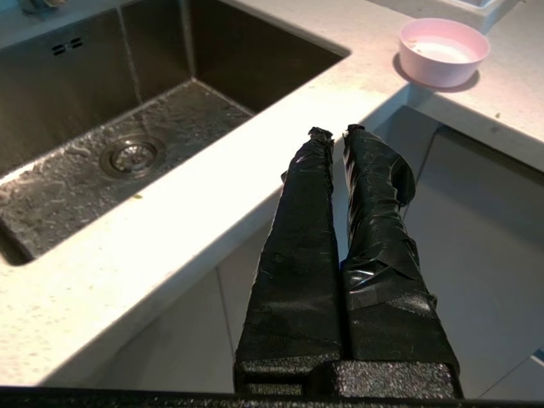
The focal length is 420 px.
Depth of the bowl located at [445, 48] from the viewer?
about 59 centimetres
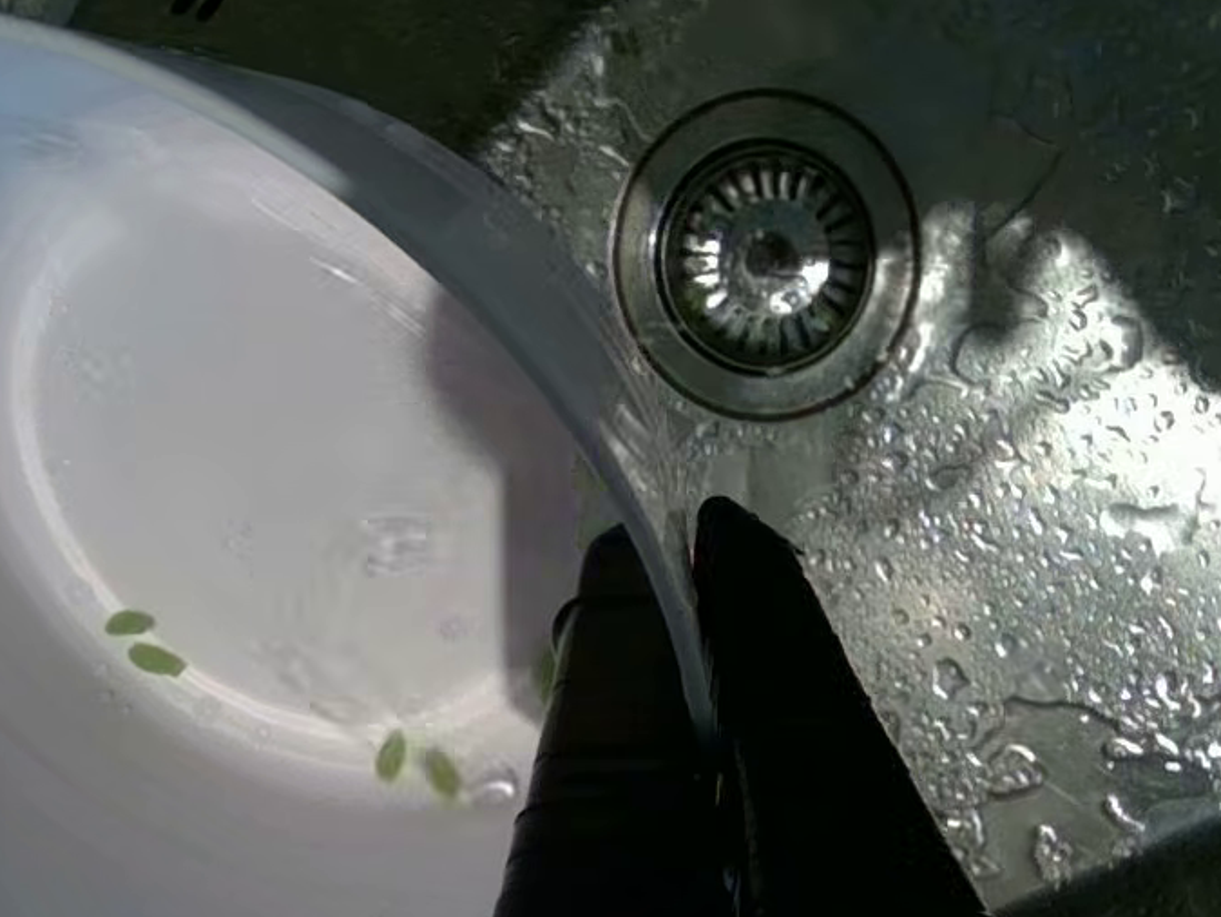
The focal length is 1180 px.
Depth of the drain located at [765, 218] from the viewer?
about 42 centimetres
